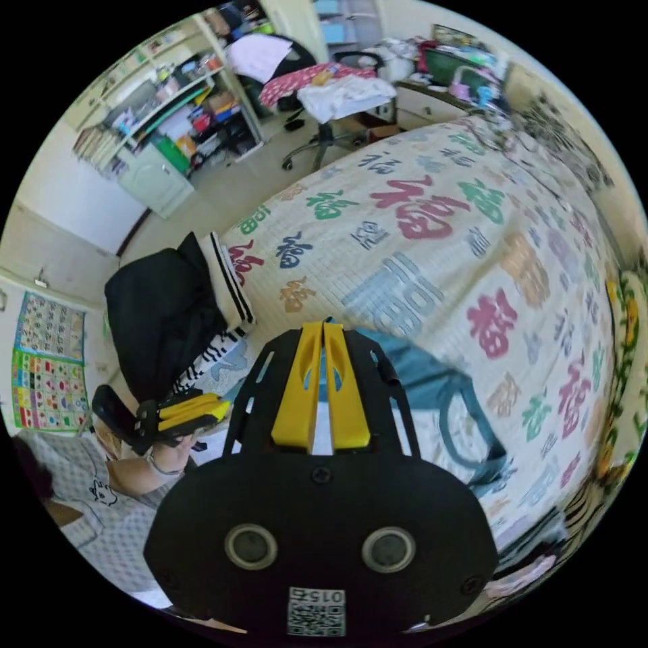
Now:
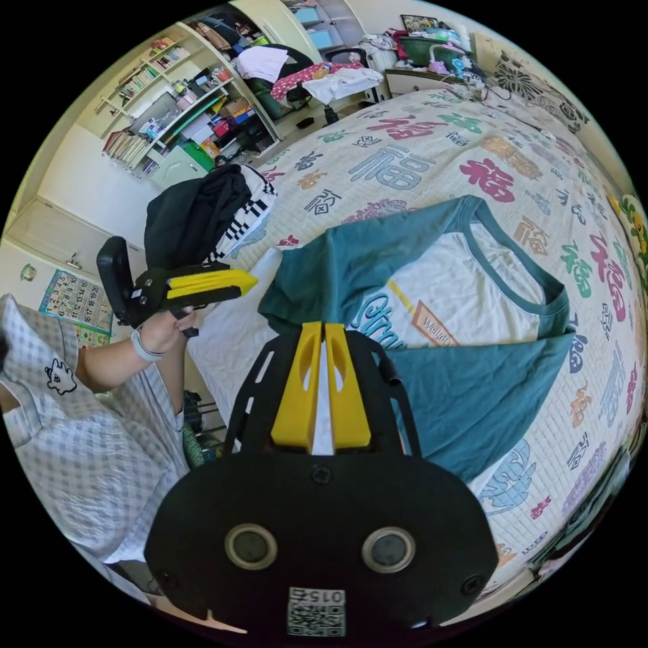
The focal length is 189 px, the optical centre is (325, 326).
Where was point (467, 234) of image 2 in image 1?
[442, 412]
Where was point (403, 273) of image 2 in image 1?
hidden
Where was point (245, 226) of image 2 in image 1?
[222, 350]
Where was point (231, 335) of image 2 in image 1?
hidden
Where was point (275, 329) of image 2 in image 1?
hidden
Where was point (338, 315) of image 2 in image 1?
hidden
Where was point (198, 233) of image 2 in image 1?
[173, 362]
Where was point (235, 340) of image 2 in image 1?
hidden
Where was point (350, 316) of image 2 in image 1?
hidden
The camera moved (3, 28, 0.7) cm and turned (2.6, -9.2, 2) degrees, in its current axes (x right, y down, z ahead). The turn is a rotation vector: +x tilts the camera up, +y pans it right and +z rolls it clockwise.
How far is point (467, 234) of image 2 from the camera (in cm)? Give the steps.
Match in image 1: (442, 412)
Lens distortion: too large to triangulate
Estimated depth ≈ 21.1 cm
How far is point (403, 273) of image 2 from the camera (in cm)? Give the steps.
Match in image 1: hidden, so can't triangulate
Estimated depth ≈ 23.7 cm
